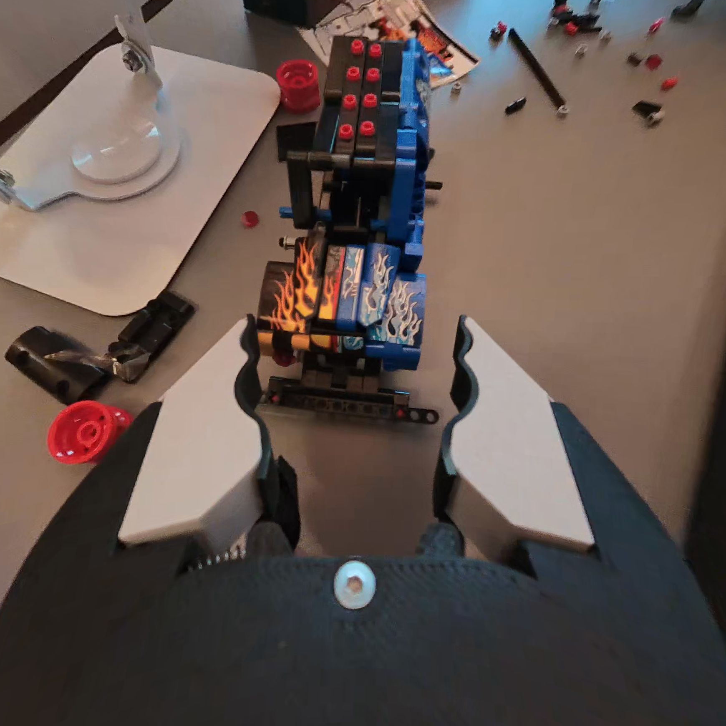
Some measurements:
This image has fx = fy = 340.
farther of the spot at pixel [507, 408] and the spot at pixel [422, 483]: the spot at pixel [422, 483]
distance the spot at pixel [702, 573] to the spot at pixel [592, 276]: 0.16 m
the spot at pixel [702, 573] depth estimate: 0.16 m
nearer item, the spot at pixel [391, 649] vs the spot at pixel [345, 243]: the spot at pixel [391, 649]
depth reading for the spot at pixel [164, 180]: 0.23 m
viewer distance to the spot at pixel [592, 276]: 0.21 m
